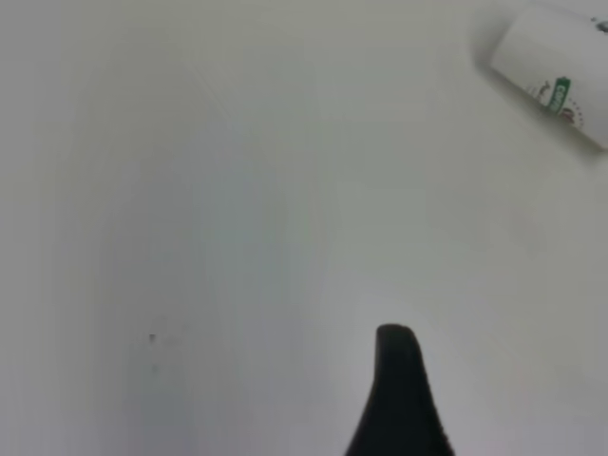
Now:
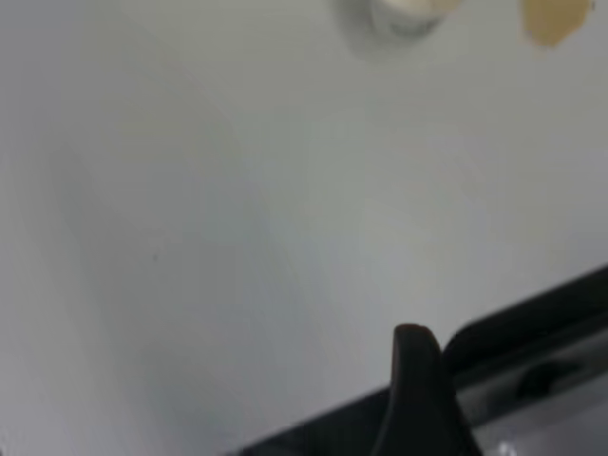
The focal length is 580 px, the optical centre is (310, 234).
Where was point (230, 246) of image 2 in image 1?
[258, 367]
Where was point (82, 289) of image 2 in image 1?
[49, 374]
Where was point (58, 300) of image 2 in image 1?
[13, 381]
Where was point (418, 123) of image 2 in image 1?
[529, 275]
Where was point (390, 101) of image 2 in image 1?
[500, 240]
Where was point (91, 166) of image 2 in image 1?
[117, 222]
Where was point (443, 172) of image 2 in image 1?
[551, 345]
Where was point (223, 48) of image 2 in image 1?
[315, 132]
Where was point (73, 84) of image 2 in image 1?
[129, 124]
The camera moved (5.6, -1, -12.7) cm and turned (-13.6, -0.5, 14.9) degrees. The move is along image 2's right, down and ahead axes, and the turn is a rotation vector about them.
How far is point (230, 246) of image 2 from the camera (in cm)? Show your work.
In image 1: (258, 367)
Lens distortion: small
Corrected for the turn = (258, 367) rotated by (13.6, 0.5, -14.9) degrees = (282, 236)
Parallax in x = 282 - 230 = 52 px
Pixels from centre = 282 - 310 = -28 px
Depth = (focal length * move right - pixels from centre * move ahead) / parallax = (580 * 5.6 - (-28) * (-12.7)) / 52 = (3248 - 355.6) / 52 = 2892.4 / 52 = 55.6 cm
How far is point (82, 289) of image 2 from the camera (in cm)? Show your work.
In image 1: (49, 374)
Lens distortion: small
Corrected for the turn = (49, 374) rotated by (13.6, 0.5, -14.9) degrees = (91, 293)
Parallax in x = 91 - 82 = 9 px, too small to triangulate
Depth ≈ 55.6 cm
